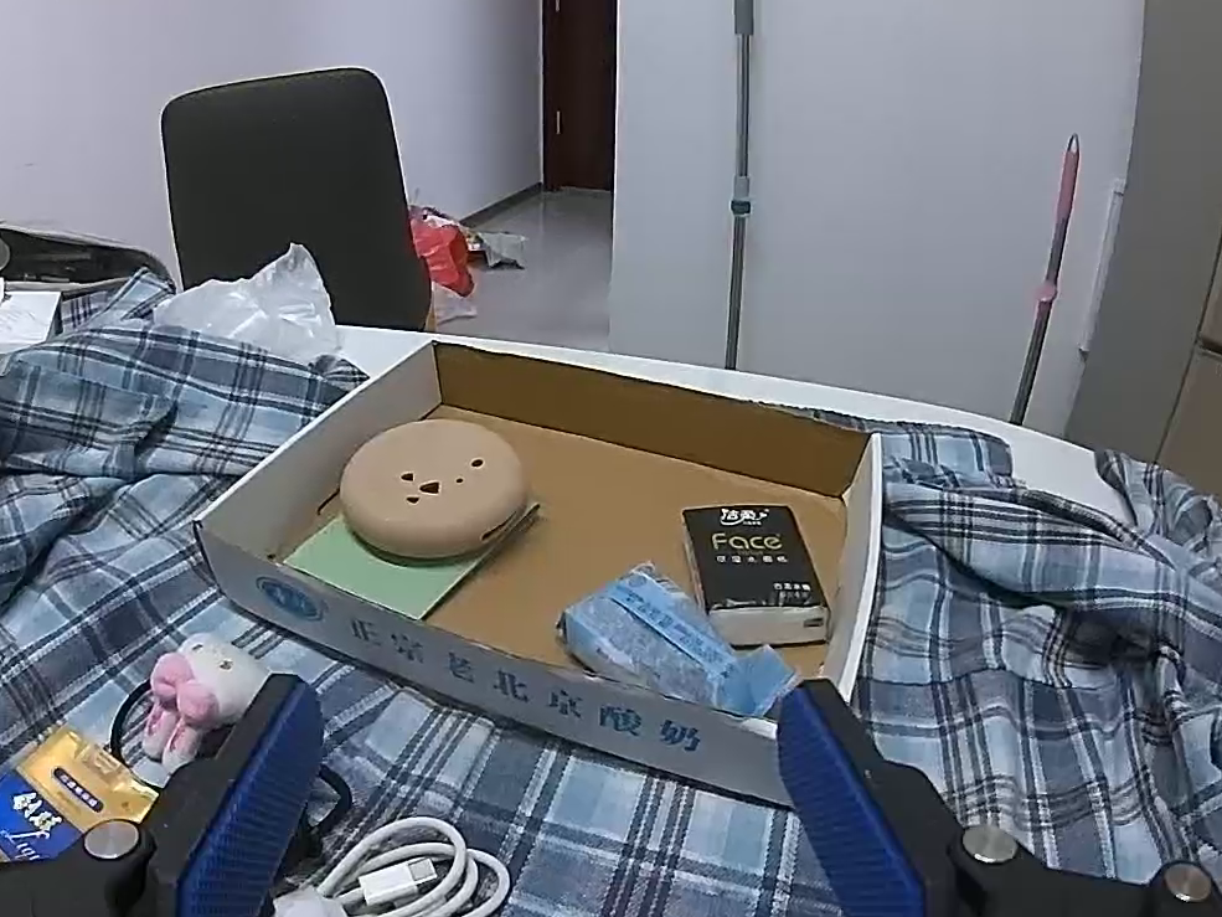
Looking at the gripper camera image, is the round tan cushion at column 432, row 489 narrower than 20 cm? Answer in JSON.
Answer:
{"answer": true}
If the robot picked up the blue tissue pack and carried it over to the shallow cardboard box at column 618, row 456, would it move up or down in the image? Answer in JSON.
Answer:
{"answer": "up"}
Compared to the round tan cushion at column 432, row 489, is the blue tissue pack more to the left or to the right in this photo? Answer in JSON.
Answer:
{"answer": "right"}
In this photo, with respect to the shallow cardboard box at column 618, row 456, does the round tan cushion at column 432, row 489 appear left or right? Answer in JSON.
Answer:
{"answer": "left"}
To head to the blue tissue pack, should the round tan cushion at column 432, row 489 move down or up in the image? Answer in JSON.
Answer:
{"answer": "down"}
The shallow cardboard box at column 618, row 456 is staying where it is; to get the blue tissue pack there, must it go farther from the camera or closer to it? Answer in JSON.
Answer:
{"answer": "farther"}
